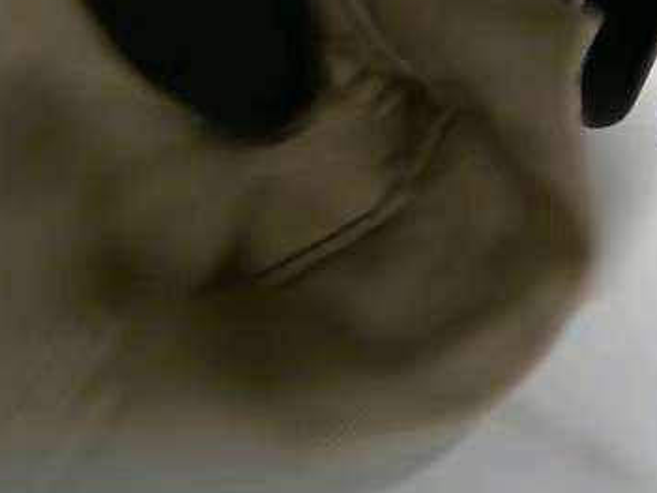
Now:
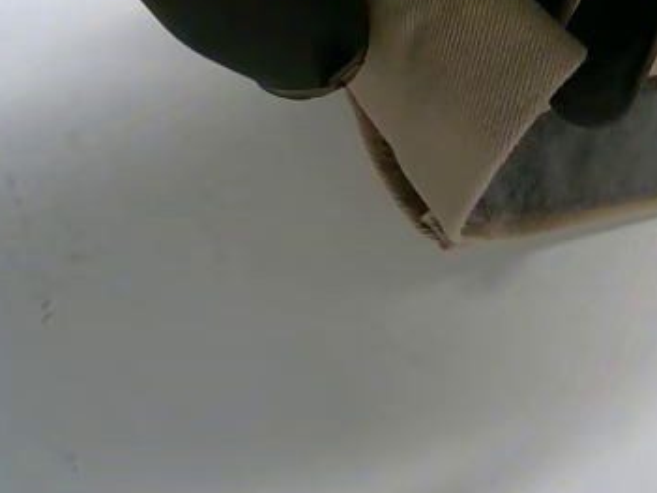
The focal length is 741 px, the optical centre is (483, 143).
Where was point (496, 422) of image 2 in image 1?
out of view
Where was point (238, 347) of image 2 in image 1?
out of view
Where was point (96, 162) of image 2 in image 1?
out of view
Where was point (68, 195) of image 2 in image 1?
out of view
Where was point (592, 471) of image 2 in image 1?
out of view
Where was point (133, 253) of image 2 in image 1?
out of view
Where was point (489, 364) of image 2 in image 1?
out of view
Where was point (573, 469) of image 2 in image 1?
out of view
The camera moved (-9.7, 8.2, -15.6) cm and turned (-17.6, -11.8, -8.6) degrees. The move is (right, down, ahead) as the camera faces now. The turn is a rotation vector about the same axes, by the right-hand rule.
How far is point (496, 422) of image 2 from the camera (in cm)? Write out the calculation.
Match in image 1: out of view, so can't triangulate
Estimated depth: about 19.4 cm
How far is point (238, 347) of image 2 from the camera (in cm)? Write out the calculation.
Match in image 1: out of view, so can't triangulate
Estimated depth: about 18.2 cm
